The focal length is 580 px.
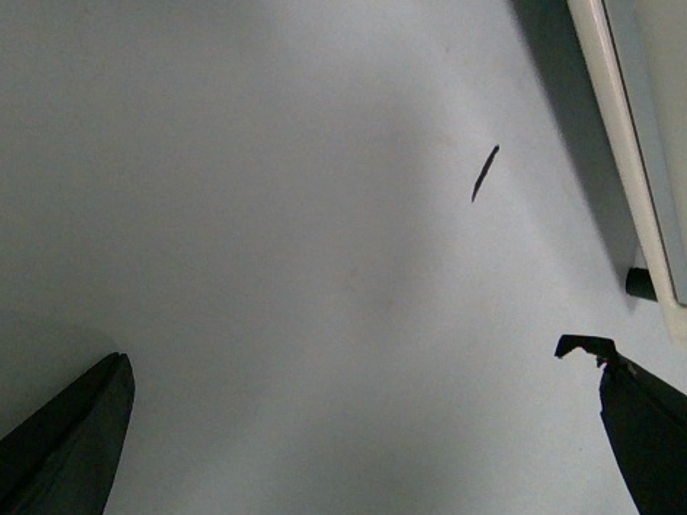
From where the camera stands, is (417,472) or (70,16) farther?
(417,472)

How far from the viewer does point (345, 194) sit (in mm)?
138

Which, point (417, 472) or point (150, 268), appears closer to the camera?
point (150, 268)

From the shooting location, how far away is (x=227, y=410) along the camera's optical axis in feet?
0.391

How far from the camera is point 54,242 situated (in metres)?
0.088

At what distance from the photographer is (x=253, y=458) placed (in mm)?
127

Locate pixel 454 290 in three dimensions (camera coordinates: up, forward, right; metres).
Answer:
(-0.010, 0.186, 0.035)

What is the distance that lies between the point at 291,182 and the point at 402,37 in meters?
0.051

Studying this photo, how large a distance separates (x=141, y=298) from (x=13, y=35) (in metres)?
0.047

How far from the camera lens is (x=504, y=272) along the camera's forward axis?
0.695 feet

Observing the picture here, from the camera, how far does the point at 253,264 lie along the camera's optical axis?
4.71 inches

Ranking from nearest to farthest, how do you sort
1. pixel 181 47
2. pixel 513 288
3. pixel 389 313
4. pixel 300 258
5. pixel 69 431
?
pixel 69 431
pixel 181 47
pixel 300 258
pixel 389 313
pixel 513 288

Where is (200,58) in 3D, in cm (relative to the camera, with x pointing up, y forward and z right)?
(3.6, 10.2, -2.6)

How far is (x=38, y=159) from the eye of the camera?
0.277 ft

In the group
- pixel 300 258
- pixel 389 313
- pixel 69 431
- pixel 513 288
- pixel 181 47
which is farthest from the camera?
pixel 513 288

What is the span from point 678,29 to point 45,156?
15.0cm

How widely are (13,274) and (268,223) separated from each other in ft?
0.167

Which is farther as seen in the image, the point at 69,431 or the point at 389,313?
the point at 389,313

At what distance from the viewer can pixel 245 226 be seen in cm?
11.7

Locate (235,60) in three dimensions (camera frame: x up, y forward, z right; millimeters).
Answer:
(37, 108, -21)

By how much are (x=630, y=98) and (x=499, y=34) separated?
0.142ft

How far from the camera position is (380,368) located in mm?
161

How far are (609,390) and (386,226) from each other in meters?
0.069
